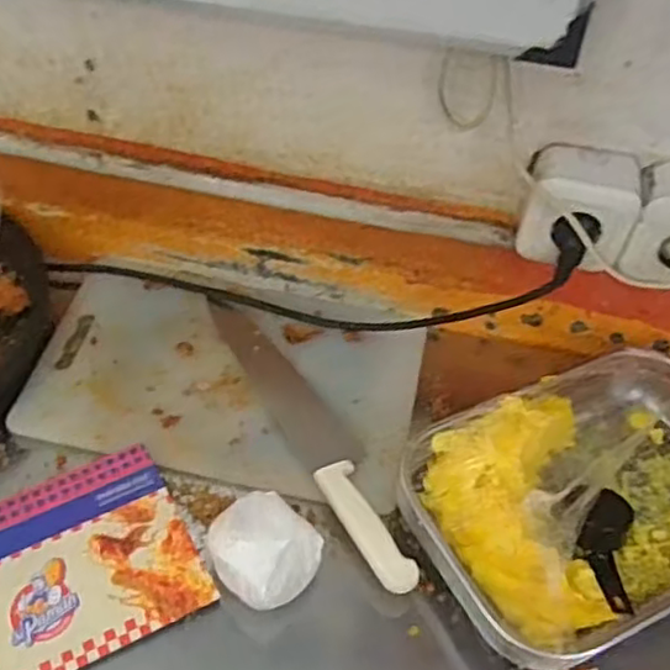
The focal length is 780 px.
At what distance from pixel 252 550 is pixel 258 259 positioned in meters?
0.33

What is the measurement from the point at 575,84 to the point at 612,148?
0.06 meters

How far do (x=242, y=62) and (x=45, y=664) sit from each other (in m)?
0.49

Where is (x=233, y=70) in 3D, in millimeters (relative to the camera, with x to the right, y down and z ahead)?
(-83, -212, 655)

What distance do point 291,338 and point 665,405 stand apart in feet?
1.15

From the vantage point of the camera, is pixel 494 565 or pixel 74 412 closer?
pixel 494 565

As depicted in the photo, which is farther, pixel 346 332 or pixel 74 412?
pixel 346 332

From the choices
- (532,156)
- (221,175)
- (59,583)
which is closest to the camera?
(59,583)

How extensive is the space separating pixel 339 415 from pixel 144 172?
0.942 feet

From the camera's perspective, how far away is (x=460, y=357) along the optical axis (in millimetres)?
833

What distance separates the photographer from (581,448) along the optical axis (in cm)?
71.5

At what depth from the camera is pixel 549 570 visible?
1.856ft

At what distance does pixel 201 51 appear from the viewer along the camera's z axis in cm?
64.3

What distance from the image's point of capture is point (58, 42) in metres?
0.66

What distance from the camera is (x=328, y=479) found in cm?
65.5

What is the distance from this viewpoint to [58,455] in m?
0.68

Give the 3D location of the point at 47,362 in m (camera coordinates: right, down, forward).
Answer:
(-0.275, 0.026, 0.737)

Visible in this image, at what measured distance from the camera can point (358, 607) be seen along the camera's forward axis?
0.62 m

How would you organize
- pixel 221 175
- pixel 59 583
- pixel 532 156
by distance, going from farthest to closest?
1. pixel 221 175
2. pixel 532 156
3. pixel 59 583

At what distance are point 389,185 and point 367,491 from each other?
269 mm

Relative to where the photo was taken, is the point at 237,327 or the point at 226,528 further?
the point at 237,327

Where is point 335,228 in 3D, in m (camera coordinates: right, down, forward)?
(-0.001, -0.098, 0.746)

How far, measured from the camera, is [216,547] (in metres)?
0.58
